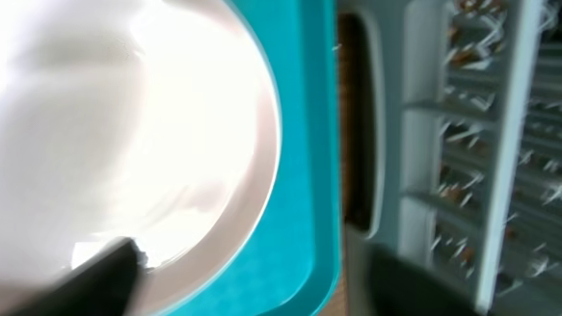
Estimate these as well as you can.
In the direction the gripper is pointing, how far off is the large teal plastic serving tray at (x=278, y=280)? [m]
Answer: 0.095m
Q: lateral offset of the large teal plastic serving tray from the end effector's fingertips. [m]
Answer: right by 0.018m
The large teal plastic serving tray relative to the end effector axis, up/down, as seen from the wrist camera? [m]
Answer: down by 0.124m
